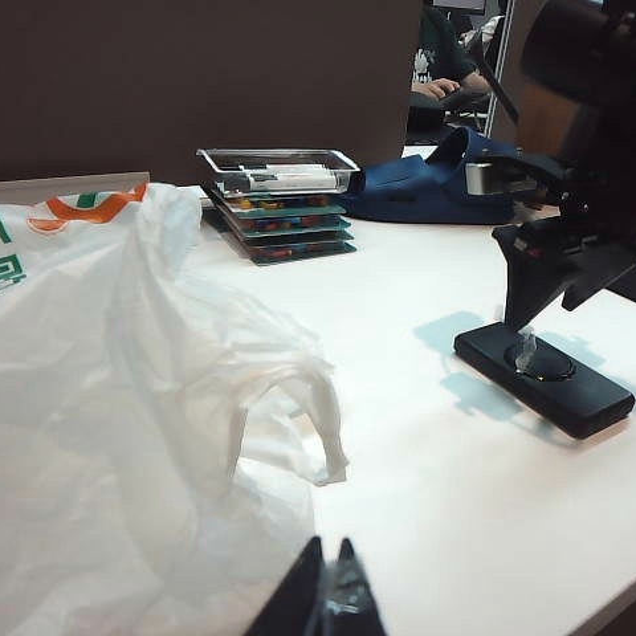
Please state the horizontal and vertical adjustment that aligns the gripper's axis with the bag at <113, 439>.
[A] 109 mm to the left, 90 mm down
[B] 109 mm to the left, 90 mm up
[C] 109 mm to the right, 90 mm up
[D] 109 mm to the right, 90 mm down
A
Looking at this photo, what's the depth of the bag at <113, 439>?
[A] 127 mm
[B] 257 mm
B
